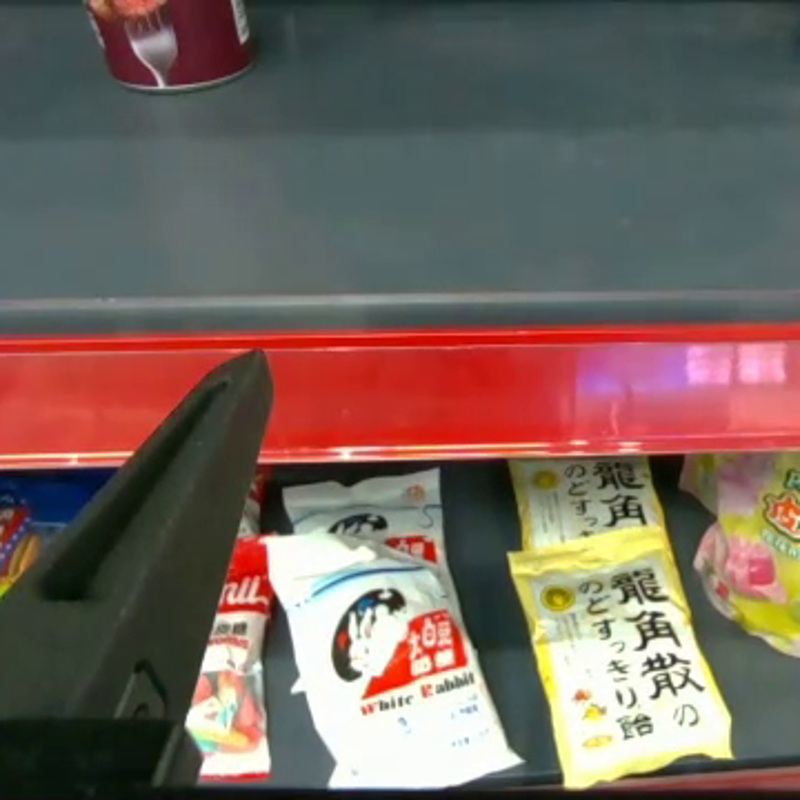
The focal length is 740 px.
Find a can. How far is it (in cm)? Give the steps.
Location: (176, 43)
Opposite edges: (101, 45), (250, 45)
Size in the image = 250 - 101 = 149 px
Physical size ≈ 5.7 cm
Depth = focal length * physical size / size in the image = 740 * 5.7 / 149 = 28.3 cm
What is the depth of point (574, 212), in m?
0.226
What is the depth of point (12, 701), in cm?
6.7
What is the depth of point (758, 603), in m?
0.496
